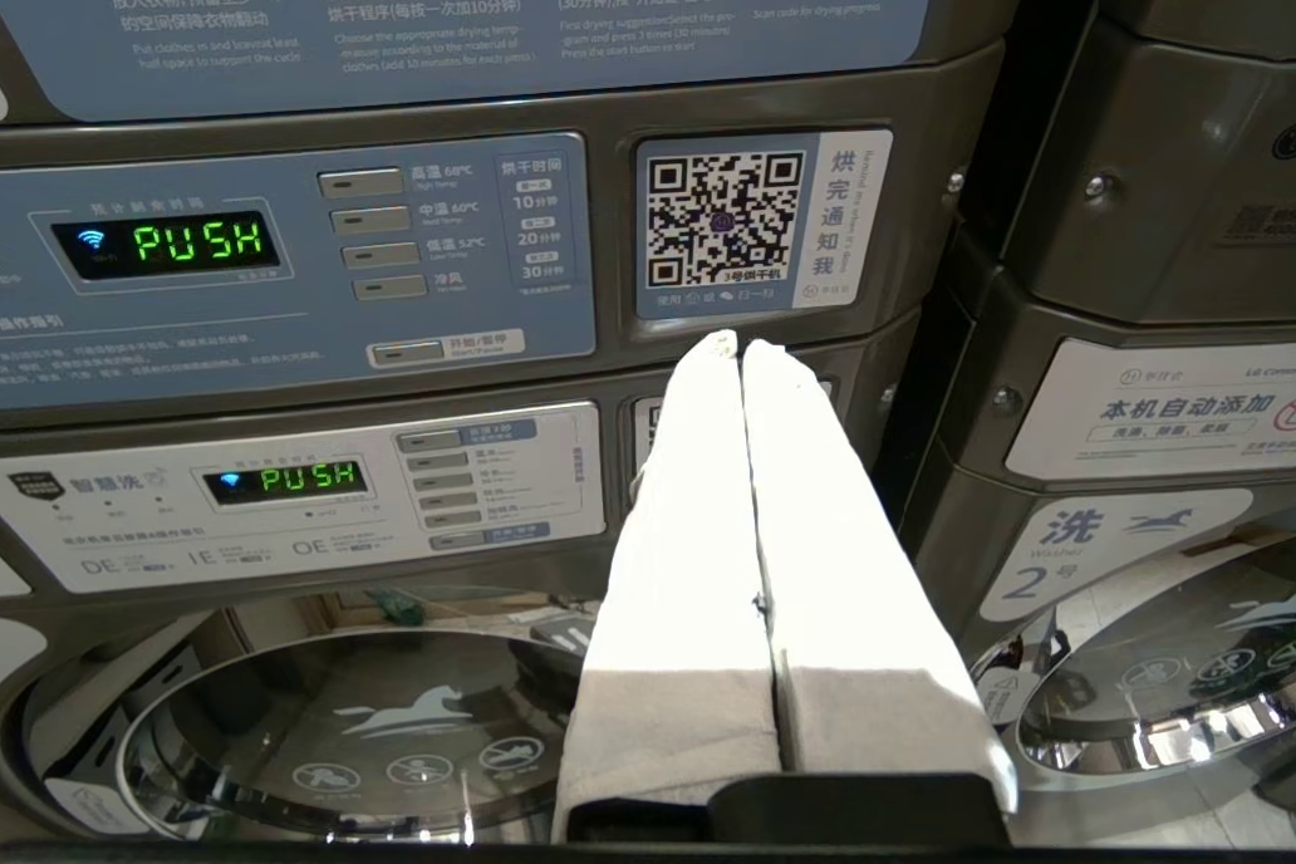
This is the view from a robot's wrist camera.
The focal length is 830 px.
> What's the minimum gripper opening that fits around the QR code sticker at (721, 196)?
6.2 cm
